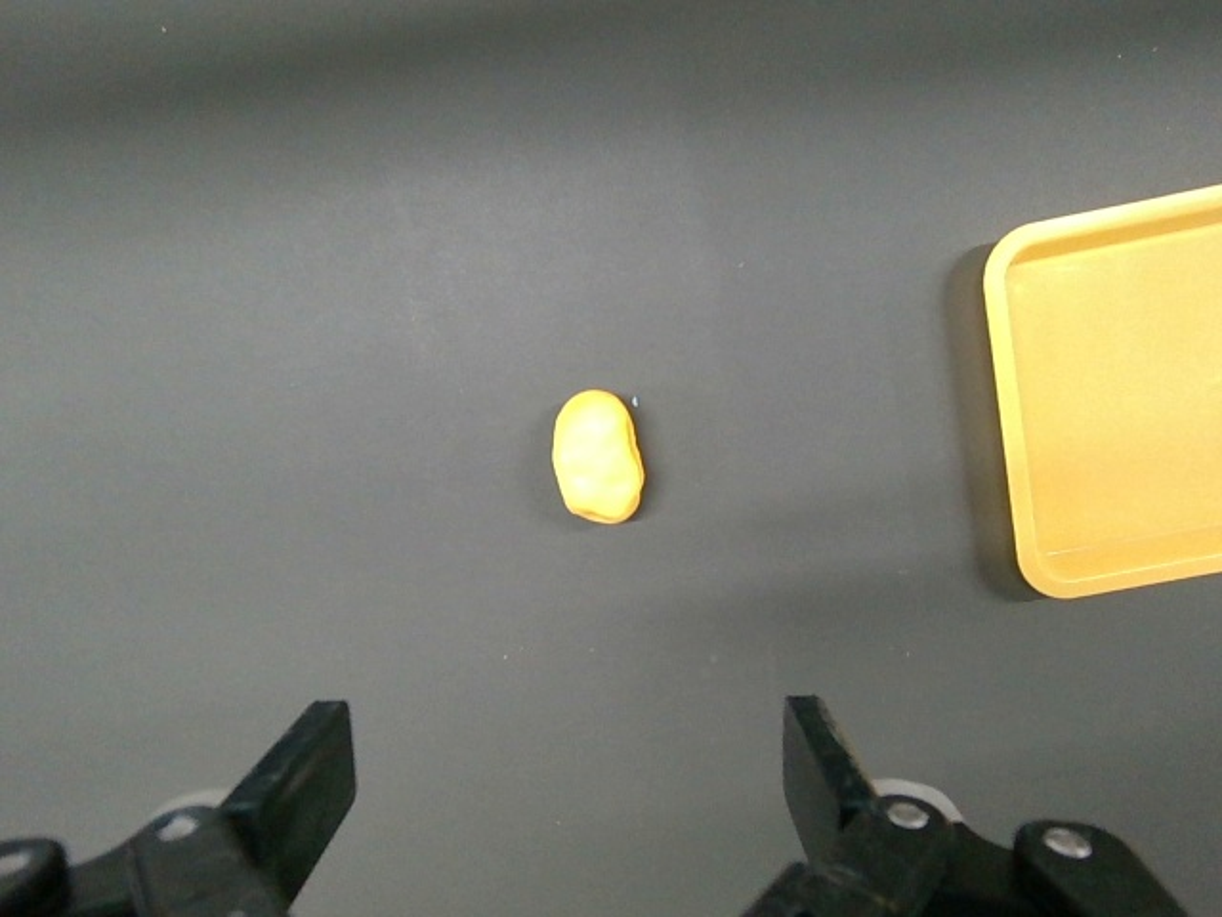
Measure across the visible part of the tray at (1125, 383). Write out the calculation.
Real span ≈ 26.1 cm
Opposite edges: (1103, 209), (1103, 589)
Apparent span = 589 − 209 = 380 px
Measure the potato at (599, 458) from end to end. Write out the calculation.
Real span ≈ 9.0 cm
Opposite edges: (599, 390), (599, 522)
Apparent span = 522 − 390 = 132 px
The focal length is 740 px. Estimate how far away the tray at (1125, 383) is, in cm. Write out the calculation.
Depth = focal length × real span ÷ apparent span = 740 × 26.1 ÷ 380 = 50.8 cm
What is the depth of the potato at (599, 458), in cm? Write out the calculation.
Depth = focal length × real span ÷ apparent span = 740 × 9.0 ÷ 132 = 50.5 cm
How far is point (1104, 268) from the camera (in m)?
0.512
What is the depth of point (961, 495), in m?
0.540
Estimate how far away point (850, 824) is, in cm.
11.1
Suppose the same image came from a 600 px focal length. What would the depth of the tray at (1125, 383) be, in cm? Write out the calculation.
Depth = focal length × real span ÷ apparent span = 600 × 26.1 ÷ 380 = 41.2 cm
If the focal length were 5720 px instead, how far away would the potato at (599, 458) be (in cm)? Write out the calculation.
Depth = focal length × real span ÷ apparent span = 5720 × 9.0 ÷ 132 = 390.0 cm
